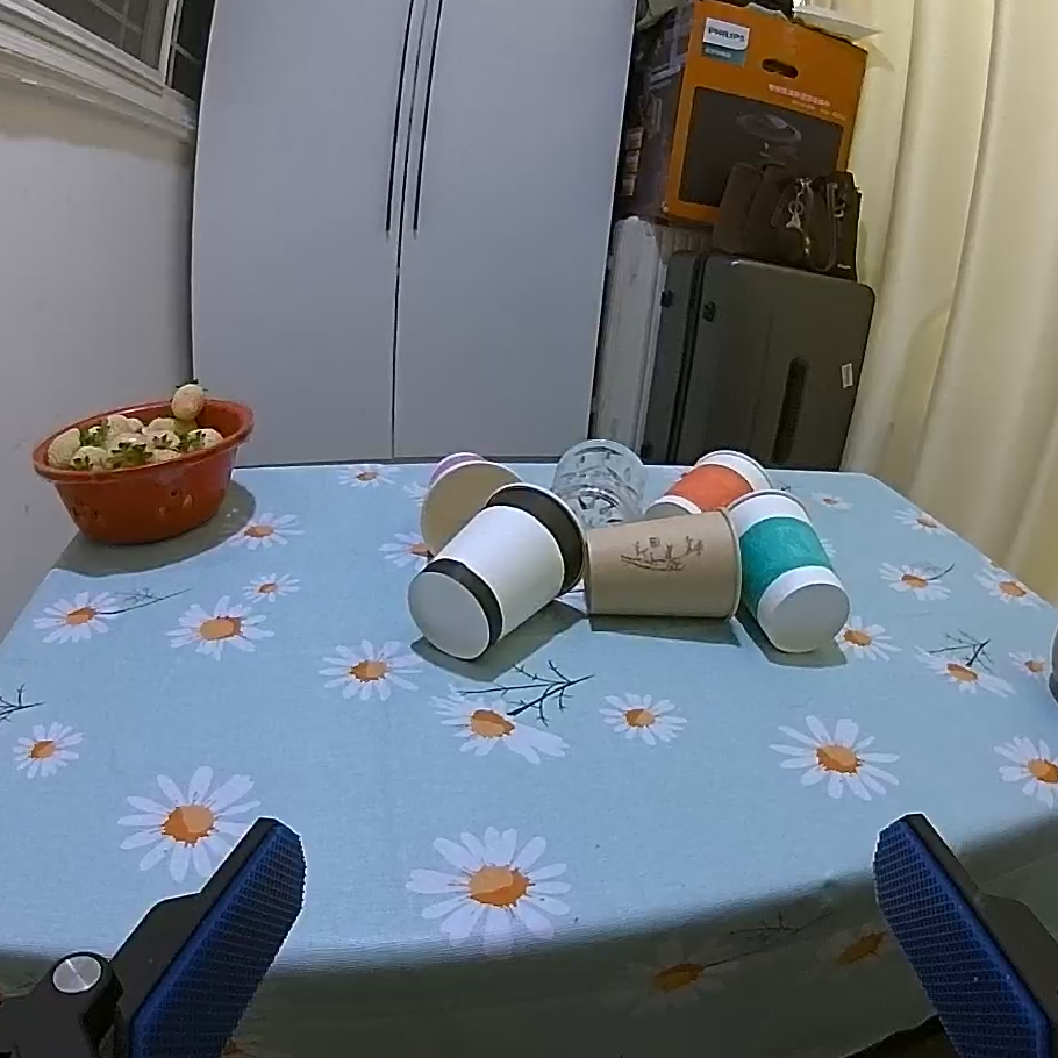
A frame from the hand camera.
If I nudge the brown paper cup seen at (659, 570) closer to the pink-rimmed cup seen at (455, 498), which way does it travel in the photo, right or left?

Left

If the pink-rimmed cup seen at (455, 498) were pulled directly toward the teal-sleeved cup seen at (787, 570), would it move to the right or left in the image?

Right

